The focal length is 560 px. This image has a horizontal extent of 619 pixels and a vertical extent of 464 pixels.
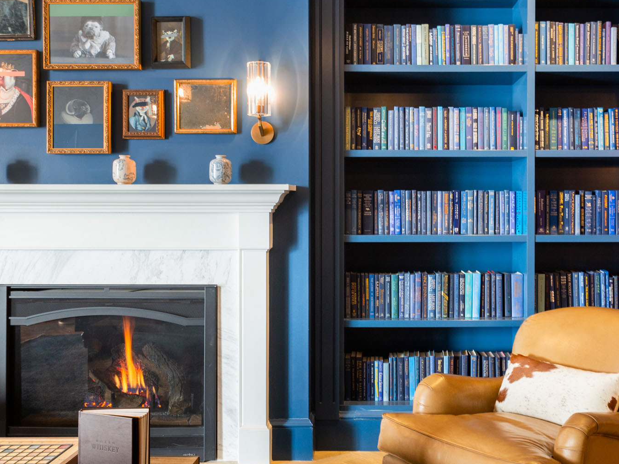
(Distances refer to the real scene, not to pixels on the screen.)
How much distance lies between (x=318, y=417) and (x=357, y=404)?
0.21 meters

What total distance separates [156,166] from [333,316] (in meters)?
1.13

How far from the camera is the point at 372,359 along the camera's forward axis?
2860 millimetres

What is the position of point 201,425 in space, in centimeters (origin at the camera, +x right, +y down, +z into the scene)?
(-52, 94, 274)

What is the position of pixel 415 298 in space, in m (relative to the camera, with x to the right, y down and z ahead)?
(0.54, 0.34, 2.80)

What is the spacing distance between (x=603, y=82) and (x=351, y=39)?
54.5 inches

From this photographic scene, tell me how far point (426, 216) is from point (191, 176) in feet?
3.87

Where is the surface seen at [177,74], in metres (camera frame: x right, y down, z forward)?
(-0.63, -0.76, 2.77)

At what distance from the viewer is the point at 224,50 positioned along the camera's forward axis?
2.74m

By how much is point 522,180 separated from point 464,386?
3.81ft

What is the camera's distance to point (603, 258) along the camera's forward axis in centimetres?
301

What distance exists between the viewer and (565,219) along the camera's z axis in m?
2.75

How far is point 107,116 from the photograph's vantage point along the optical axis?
9.07ft

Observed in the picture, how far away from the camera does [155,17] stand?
2.74 metres

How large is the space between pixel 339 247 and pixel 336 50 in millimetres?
978

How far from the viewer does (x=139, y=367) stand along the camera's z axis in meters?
2.80

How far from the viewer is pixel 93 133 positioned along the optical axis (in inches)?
110

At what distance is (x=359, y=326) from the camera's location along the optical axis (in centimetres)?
286
